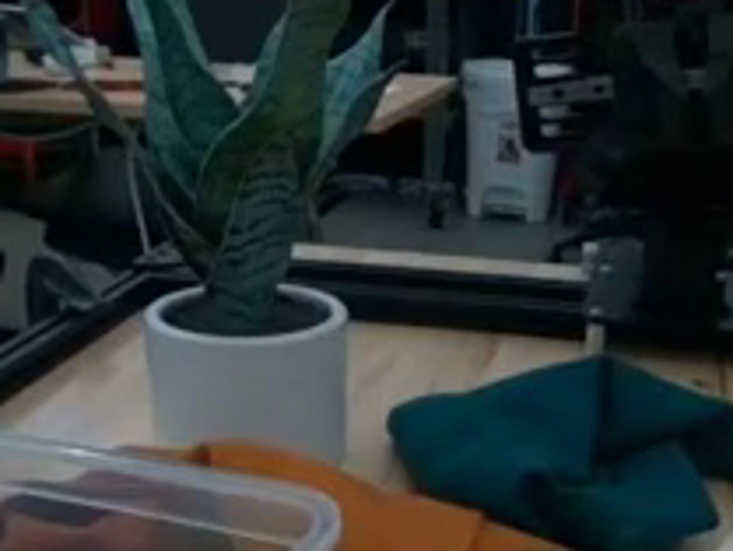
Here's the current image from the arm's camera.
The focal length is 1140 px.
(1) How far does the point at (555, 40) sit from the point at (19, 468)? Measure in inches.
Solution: Roughly 13.1 in.
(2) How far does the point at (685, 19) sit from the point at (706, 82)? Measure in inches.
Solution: Roughly 2.0 in.
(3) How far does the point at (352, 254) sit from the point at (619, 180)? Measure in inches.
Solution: Roughly 10.4 in.
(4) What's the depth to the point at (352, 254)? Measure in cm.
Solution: It's roughly 91.0 cm from the lens.
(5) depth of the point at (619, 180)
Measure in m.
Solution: Around 0.709 m.
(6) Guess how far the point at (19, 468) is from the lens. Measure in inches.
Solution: I'd say 16.5 in.
